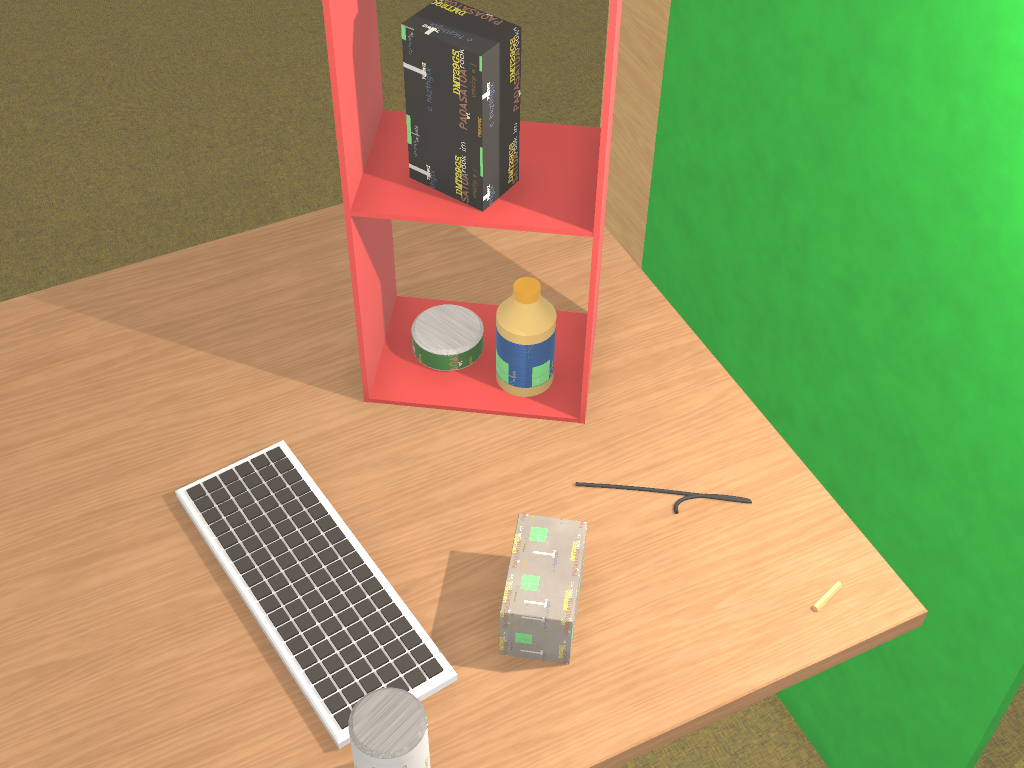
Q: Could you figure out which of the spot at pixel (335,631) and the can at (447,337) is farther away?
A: can at (447,337)
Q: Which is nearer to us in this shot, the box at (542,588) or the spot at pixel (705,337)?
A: box at (542,588)
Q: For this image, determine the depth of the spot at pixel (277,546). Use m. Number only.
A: 1.34
